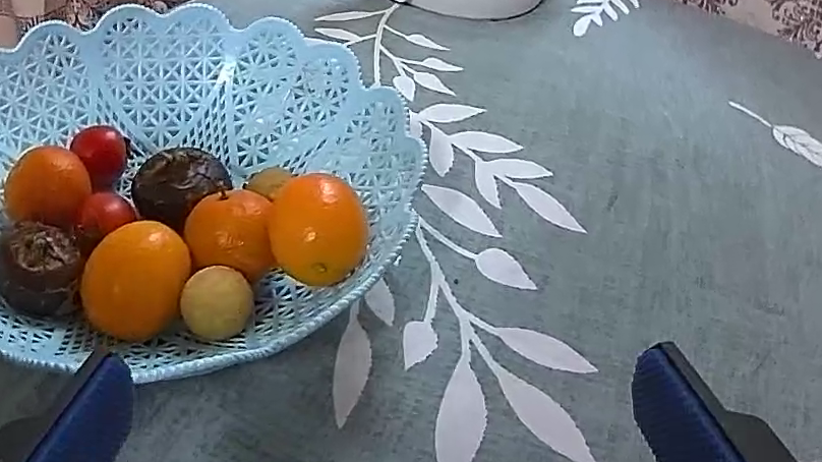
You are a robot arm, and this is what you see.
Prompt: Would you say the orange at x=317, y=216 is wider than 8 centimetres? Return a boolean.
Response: False

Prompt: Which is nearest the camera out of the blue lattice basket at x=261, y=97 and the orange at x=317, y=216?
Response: The orange.

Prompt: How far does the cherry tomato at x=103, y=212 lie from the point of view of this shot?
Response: About 0.229 metres.

